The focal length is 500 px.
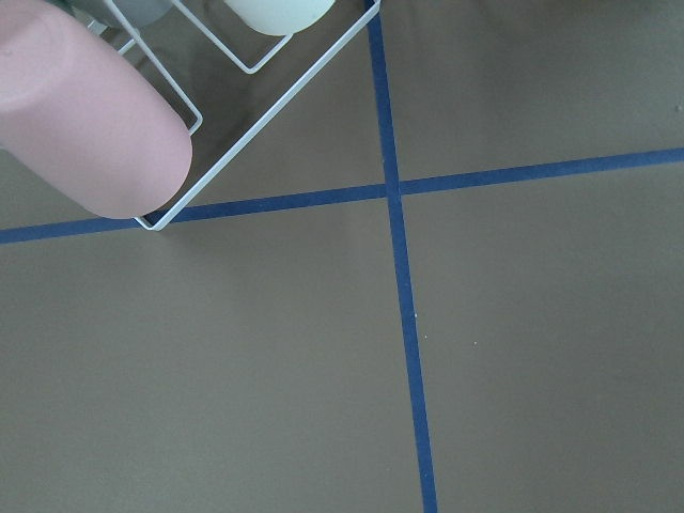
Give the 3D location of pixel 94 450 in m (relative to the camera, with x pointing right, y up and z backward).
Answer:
(-0.179, -0.138, -0.358)

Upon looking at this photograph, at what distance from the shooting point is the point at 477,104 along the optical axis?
0.35m

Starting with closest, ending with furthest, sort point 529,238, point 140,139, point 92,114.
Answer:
point 92,114 → point 140,139 → point 529,238

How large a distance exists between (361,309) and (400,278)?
0.04 m

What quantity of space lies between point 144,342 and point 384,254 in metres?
0.18

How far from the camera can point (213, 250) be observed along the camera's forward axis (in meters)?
0.35

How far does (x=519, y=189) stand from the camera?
35.1 cm

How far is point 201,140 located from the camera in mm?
354

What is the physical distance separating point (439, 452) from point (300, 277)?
0.16 meters

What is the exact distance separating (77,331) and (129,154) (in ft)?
0.56

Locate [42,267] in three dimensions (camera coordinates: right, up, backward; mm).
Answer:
(-216, -6, -357)

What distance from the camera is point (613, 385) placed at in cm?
35.2

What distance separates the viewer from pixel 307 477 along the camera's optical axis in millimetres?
356

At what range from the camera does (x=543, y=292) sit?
1.153 feet

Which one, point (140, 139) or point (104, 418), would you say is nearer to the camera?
point (140, 139)

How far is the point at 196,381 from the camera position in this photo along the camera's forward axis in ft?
1.17

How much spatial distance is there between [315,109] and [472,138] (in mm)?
113

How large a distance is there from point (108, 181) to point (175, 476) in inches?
8.73

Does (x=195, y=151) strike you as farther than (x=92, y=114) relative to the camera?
Yes

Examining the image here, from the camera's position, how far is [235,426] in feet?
1.17

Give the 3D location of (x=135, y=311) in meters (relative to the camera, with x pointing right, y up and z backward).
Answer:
(-0.149, -0.037, -0.356)

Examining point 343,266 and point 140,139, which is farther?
point 343,266

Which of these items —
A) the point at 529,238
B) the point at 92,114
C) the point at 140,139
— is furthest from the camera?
the point at 529,238
